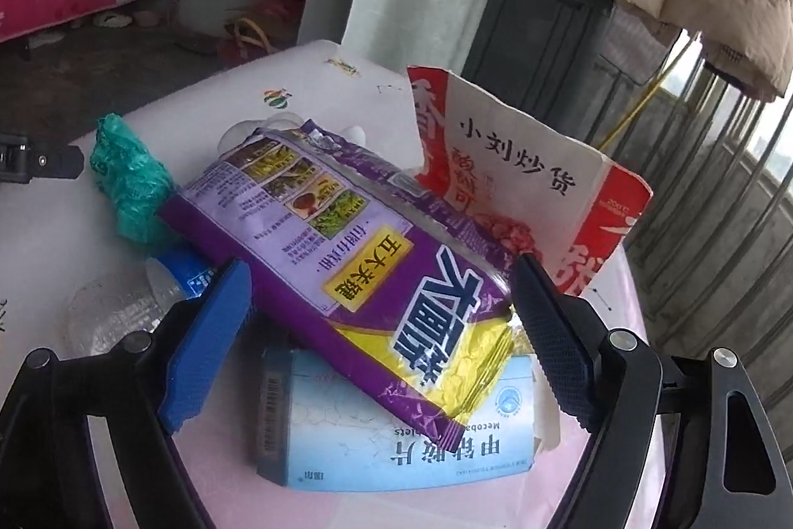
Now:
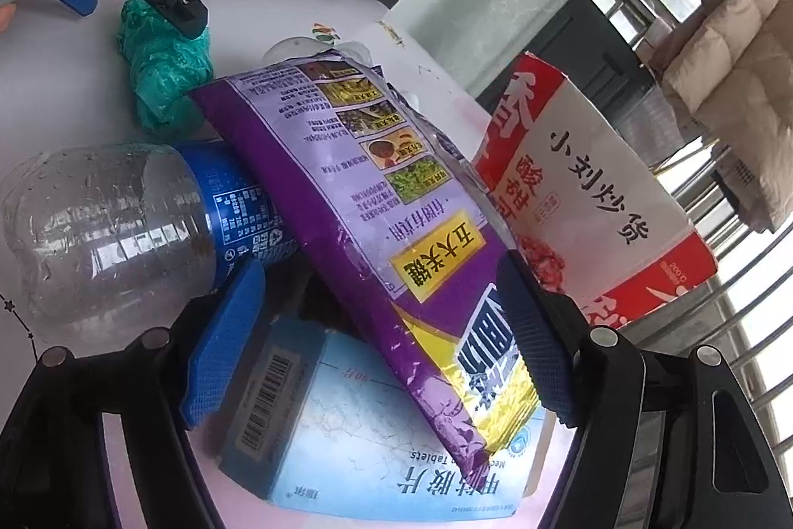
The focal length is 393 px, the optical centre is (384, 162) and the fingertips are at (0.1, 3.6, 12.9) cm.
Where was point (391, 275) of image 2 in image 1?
[323, 298]
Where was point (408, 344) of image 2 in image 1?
[344, 347]
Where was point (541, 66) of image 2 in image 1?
[428, 71]
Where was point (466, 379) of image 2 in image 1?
[405, 362]
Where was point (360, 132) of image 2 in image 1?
[284, 195]
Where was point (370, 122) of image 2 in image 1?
[291, 182]
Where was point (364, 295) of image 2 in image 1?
[303, 319]
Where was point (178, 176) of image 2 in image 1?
[164, 275]
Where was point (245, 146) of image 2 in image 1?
[199, 240]
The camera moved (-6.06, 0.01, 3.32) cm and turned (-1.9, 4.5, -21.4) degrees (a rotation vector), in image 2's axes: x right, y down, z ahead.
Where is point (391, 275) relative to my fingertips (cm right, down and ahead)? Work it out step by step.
In image 1: (323, 298)
Lens distortion: small
Corrected for the turn = (323, 298) rotated by (1.9, -4.5, 21.4) degrees = (249, 249)
Parallax in x = 249 - 391 = -142 px
Pixels from centre = 249 - 384 = -135 px
Depth = (focal length * move right - pixels from centre * move ahead) / parallax = (393 * (-6.06) - (-135) * 3.32) / (-142) = (-2381.58 - (-448.2)) / (-142) = -1933.38 / (-142) = 13.6 cm
Right of the camera = (x - centre x) * depth / focal length = (391 - 384) * 13.6 / 393 = 0.2 cm
Down from the camera = (y - centre y) * depth / focal length = (275 - 162) * 13.6 / 393 = 3.9 cm
Offset = (right, down, depth) - fingertips = (0.2, 3.9, 13.6) - (0.1, 3.6, 12.9) = (0.1, 0.3, 0.7) cm
Between the fingers? maybe
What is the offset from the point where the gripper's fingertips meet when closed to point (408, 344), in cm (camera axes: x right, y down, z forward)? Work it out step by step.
In image 1: (344, 347)
Lens distortion: too large to triangulate
Depth: about 11.5 cm
Right of the camera: about 0.8 cm
Down from the camera: about 5.8 cm
Offset = (right, down, depth) - fingertips = (0.8, 5.8, 11.5) - (0.1, 3.6, 12.9) = (0.7, 2.2, -1.4) cm
Between the fingers? maybe
